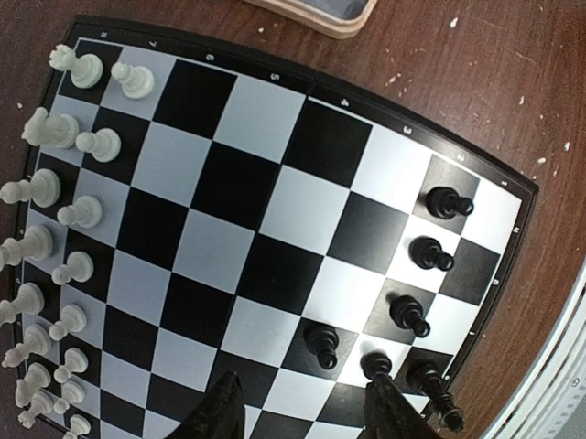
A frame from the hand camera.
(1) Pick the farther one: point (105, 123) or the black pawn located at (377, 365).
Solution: The black pawn located at (377, 365)
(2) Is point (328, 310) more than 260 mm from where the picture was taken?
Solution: No
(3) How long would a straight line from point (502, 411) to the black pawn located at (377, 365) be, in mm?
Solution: 161 mm
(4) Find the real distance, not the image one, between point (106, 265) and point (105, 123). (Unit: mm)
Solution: 70 mm
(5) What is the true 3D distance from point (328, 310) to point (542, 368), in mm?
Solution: 211 mm
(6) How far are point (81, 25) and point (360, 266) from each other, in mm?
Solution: 195 mm
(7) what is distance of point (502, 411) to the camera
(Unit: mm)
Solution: 189 mm
